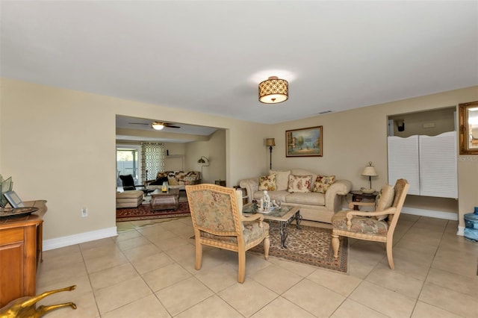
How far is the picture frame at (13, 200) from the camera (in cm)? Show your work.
Opposite edges: (7, 191), (19, 207)
Physical span ~ 18.4 cm
Span in pixels = sqrt((19 - 7)**2 + (207 - 191)**2) = 20 px
Focal length ~ 210 px
Depth = focal length * physical span / span in pixels = 210 * 18.4 / 20 = 193.2 cm
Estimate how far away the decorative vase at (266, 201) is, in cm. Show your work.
Opposite edges: (265, 190), (265, 212)
Physical span ~ 34.9 cm
Span in pixels = 212 - 190 = 22 px
Depth = focal length * physical span / span in pixels = 210 * 34.9 / 22 = 333.1 cm
